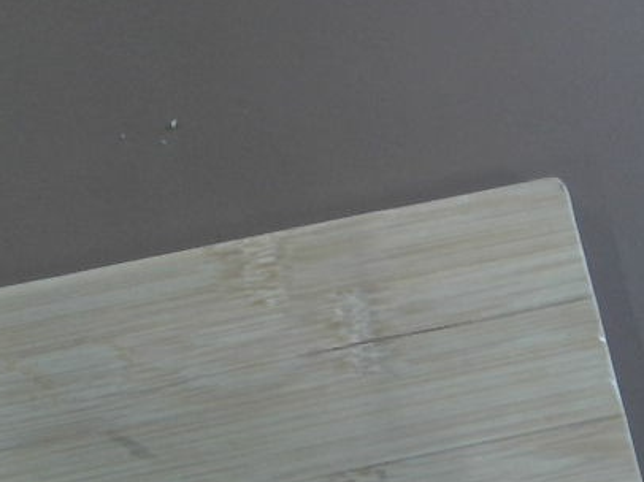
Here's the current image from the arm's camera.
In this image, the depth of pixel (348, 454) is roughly 0.19 meters.
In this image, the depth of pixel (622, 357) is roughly 0.20 meters.
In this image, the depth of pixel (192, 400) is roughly 0.19 meters.
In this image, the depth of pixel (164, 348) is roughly 0.20 meters.
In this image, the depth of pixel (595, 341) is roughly 0.19 meters.
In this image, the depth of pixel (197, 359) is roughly 0.20 meters.
